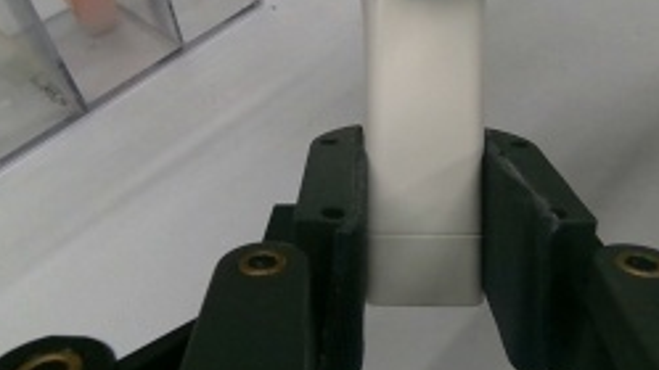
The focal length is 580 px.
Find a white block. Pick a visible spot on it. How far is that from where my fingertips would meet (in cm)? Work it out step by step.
Where the fingertips would meet: pixel (430, 182), depth ~ 11.2 cm
White block: pixel (422, 11), depth ~ 9.4 cm
Forward = object depth - fingertip depth = 9.4 - 11.2 = -1.8 cm
Right of the fingertips ~ -0.3 cm
Down from the fingertips ~ -2.8 cm
Total distance = sqrt(forward**2 + right**2 + down**2) = sqrt((-1.8)**2 + (-0.3)**2 + (-2.8)**2) = 3.3 cm
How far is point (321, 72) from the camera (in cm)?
20.7
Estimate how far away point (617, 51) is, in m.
0.215
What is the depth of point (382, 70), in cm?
9.4
